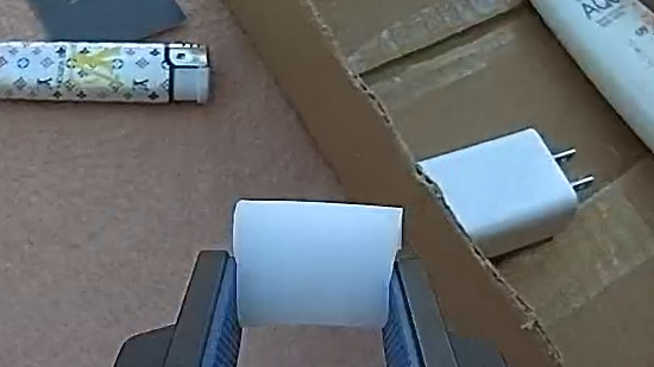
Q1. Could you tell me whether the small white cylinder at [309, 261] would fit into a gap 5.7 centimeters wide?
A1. yep

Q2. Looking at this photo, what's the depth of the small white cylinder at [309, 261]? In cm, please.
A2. 11.9 centimeters

